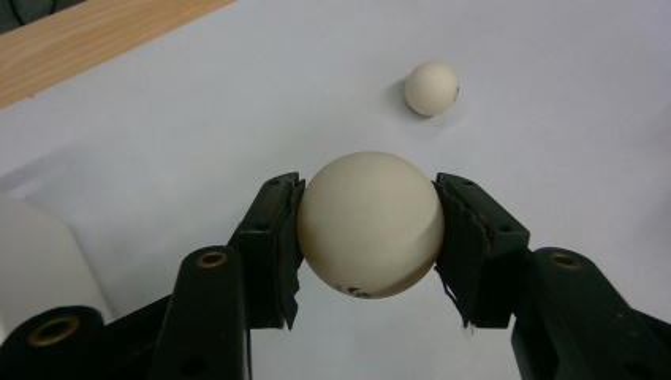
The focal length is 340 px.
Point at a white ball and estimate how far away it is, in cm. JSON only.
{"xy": [432, 83], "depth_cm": 24.8}
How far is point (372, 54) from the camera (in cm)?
29.8
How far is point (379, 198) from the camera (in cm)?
7.3
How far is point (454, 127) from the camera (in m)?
0.277
